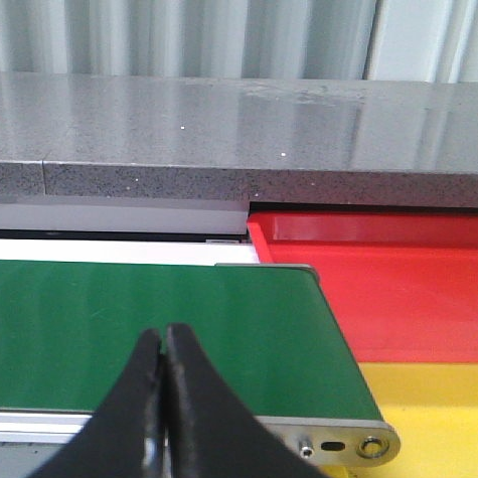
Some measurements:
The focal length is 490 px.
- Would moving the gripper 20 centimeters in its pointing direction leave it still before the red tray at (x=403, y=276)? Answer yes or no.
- yes
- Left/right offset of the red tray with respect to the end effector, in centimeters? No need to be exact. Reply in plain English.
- The horizontal offset in the image from the tool tip to the red tray is 24 centimeters to the right.
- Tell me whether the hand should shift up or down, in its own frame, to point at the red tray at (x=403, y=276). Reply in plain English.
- For pointing at the red tray at (x=403, y=276), the required vertical shift in the tool frame is down.
